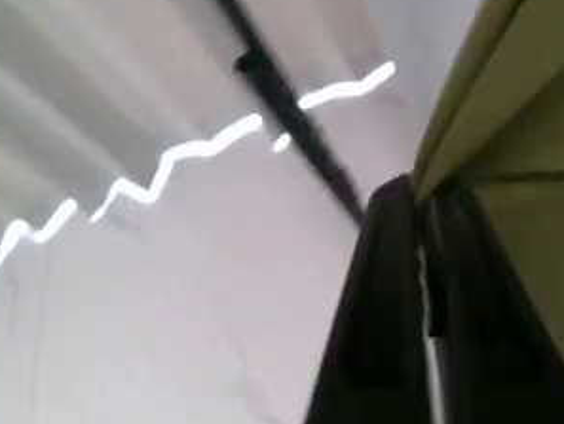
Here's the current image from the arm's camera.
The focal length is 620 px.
depth at point (63, 312) - 5.2 feet
point (259, 67) camera depth - 2.0 feet
farther of point (27, 23) and point (112, 175) - point (112, 175)
distance from camera to point (133, 400) - 4.5 feet
point (16, 278) depth (from camera) - 5.6 feet
direct distance point (259, 67)–point (27, 23) - 2.9 feet
depth at point (10, 415) - 4.9 feet
